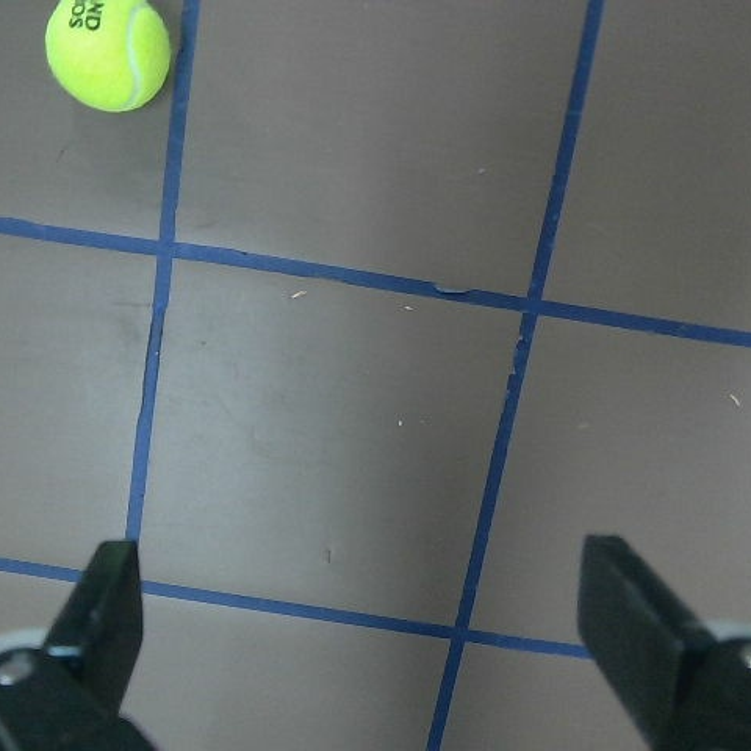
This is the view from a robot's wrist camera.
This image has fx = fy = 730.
distance, fingertips to the tennis ball @ (108,47):
33.3 cm
